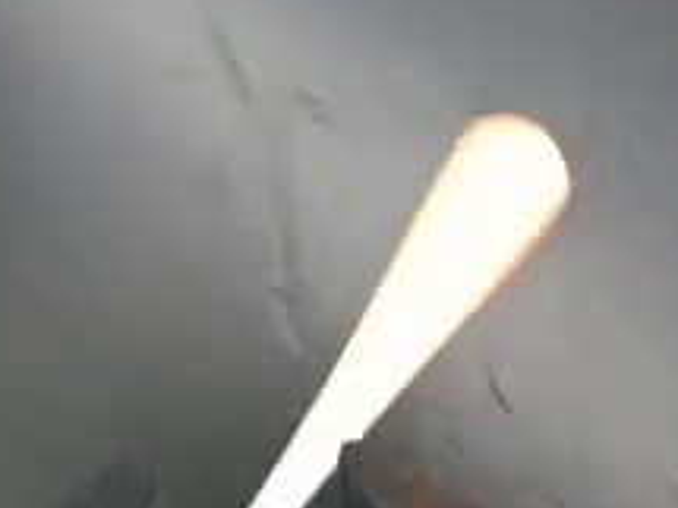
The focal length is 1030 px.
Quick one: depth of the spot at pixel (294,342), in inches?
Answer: Estimated at 7.8 inches.
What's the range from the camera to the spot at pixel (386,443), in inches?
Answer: 7.6 inches.
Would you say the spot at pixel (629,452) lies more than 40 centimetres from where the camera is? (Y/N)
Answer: N
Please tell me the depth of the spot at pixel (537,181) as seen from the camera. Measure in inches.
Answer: I'd say 7.9 inches.
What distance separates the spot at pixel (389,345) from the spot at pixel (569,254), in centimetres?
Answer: My estimate is 3.7 centimetres.
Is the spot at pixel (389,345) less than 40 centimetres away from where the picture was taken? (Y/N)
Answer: Y
